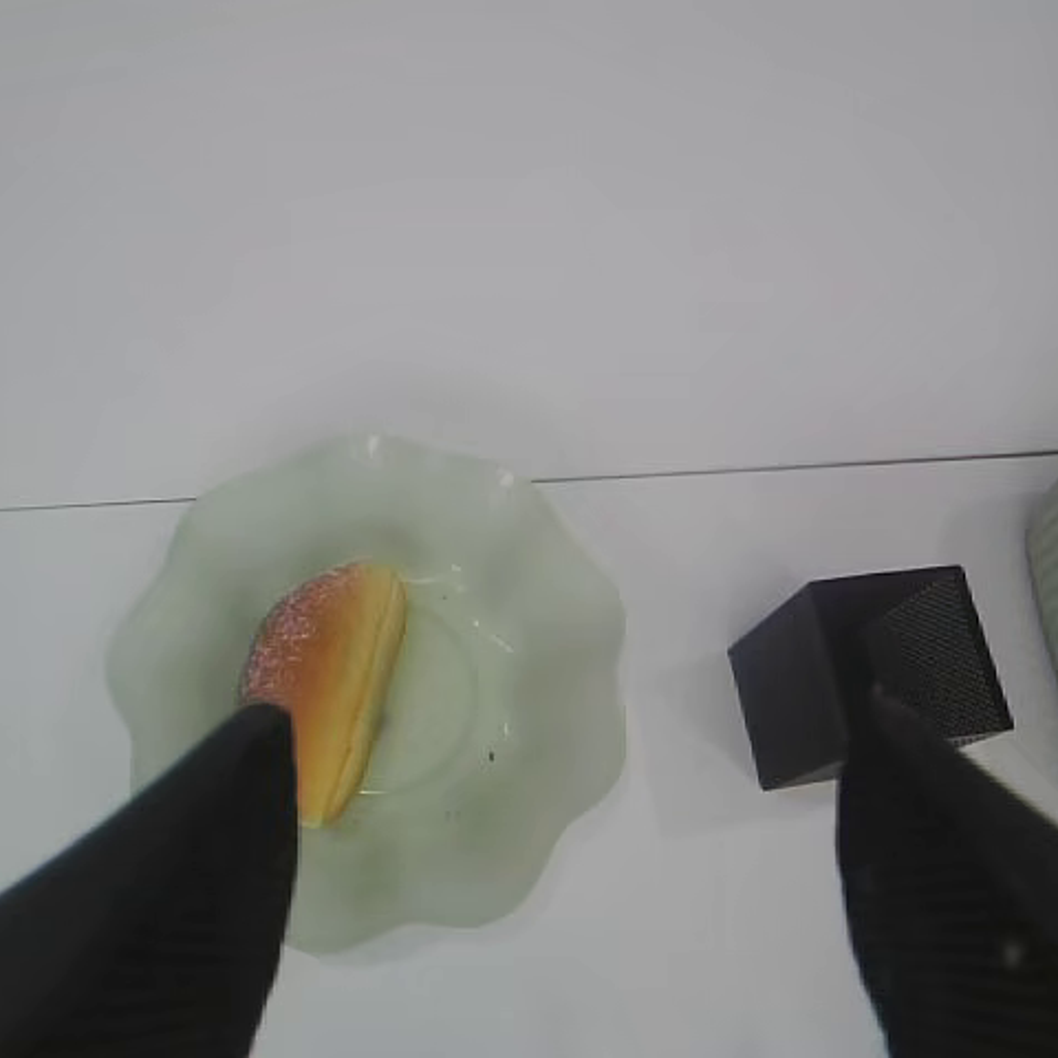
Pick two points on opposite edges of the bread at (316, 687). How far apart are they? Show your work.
Physical span ≈ 6.2 cm
Edge pixels: (245, 668), (385, 707)
Span in pixels = √((385 - 245)² + (707 - 668)²) = 145 px
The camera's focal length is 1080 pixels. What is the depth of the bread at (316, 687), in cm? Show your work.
Depth = focal length × physical span / span in pixels = 1080 × 6.2 / 145 = 46.2 cm
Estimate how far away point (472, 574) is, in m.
0.53
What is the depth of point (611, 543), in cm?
56.7
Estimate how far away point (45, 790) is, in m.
0.47
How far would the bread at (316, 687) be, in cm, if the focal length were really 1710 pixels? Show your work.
Depth = focal length × physical span / span in pixels = 1710 × 6.2 / 145 = 73.1 cm
